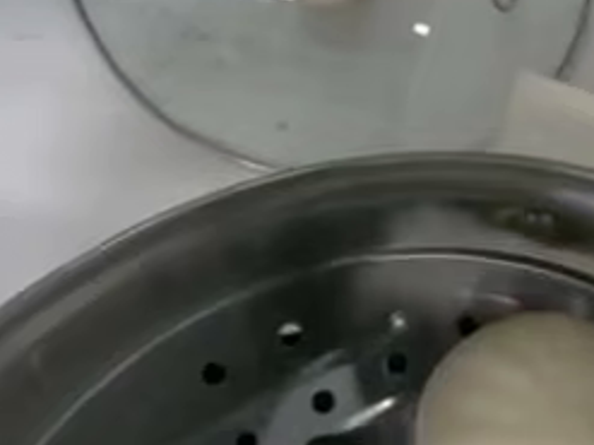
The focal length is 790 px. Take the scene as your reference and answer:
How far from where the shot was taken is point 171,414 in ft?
0.856

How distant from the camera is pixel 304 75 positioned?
426 mm

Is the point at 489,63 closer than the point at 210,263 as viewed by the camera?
No

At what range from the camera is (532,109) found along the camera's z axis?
16.19 inches

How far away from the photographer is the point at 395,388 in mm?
253

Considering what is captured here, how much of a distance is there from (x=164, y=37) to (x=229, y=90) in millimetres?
44

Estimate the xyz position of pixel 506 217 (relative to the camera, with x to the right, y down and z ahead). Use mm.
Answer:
(65, -2, 238)

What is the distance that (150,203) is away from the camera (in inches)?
16.36

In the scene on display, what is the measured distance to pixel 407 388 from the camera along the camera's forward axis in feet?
0.825

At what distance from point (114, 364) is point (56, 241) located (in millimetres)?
168

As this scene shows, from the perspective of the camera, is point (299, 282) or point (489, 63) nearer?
point (299, 282)

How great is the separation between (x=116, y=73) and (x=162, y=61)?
0.024 meters

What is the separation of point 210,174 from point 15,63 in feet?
0.369

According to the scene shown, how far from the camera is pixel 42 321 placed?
0.251 m

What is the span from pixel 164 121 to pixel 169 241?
0.184 m

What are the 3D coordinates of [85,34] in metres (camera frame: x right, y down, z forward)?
(-0.103, -0.095, 0.444)

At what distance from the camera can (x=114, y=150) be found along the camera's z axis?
16.74 inches

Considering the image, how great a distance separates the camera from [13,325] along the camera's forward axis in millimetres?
251

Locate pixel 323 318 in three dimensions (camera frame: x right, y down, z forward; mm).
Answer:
(9, 31, 260)

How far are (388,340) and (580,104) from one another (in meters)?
0.224

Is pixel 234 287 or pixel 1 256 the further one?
pixel 1 256
